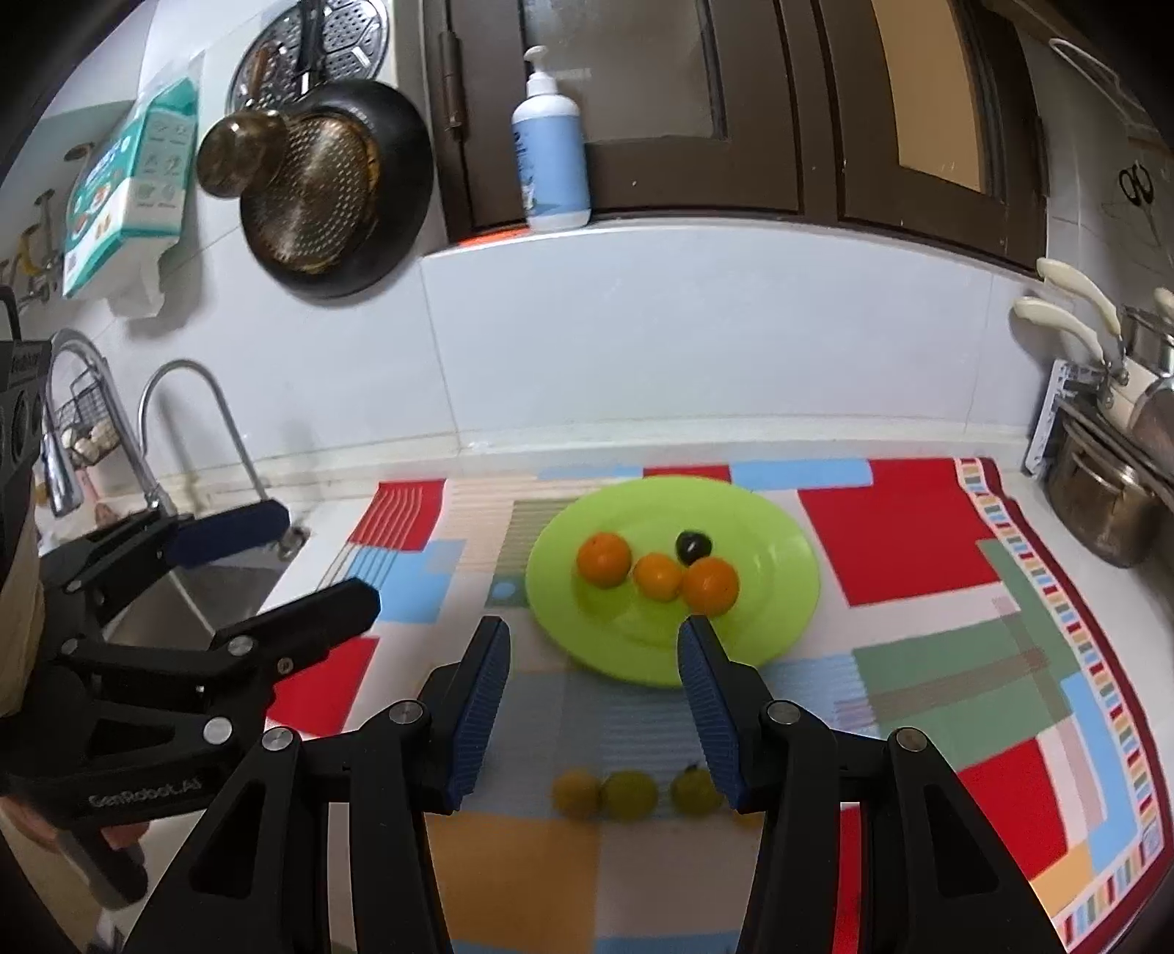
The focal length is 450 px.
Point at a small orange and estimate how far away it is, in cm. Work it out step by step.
Position in the image: (711, 581)
Opposite edges: (683, 579), (738, 593)
Size in the image = sqrt((738 - 683)**2 + (593 - 579)**2) = 57 px
Actual size ~ 3.8 cm
Depth = focal length * actual size / size in the image = 450 * 3.8 / 57 = 30.0 cm
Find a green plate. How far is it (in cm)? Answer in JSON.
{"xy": [621, 634], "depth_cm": 29.2}
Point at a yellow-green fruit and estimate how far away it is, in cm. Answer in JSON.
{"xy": [629, 793], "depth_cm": 19.0}
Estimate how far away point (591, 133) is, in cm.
33.4
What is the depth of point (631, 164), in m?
0.34
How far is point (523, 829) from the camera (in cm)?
19.4
